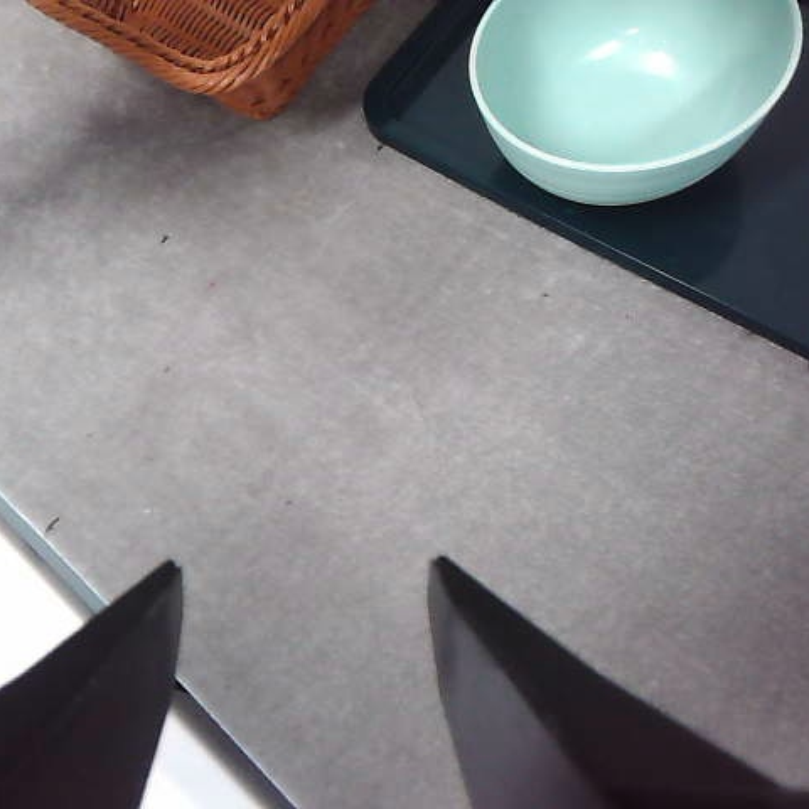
For the fingertips to meet the bowl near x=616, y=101, what sideways, vertical and forward/back shift is required? Roughly is fine. Say it as you would aloud. Right: fourteen centimetres / up: seven centimetres / forward: twenty-seven centimetres
Is the dark tray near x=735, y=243 on the left or right of the gripper as seen in the photo? Right
how far left right up down to get on the wicker basket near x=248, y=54
Roughly is fine. Say it as you would aloud. Left: two centimetres / up: nine centimetres
Forward distance along the approach axis, fingertips to the wicker basket? Roughly is fine. Say it as you would aloud. Twenty-eight centimetres
Along the gripper's pointing direction, how far is the fingertip plane from the dark tray? Roughly is fine. Say it as you would aloud. Twenty-one centimetres
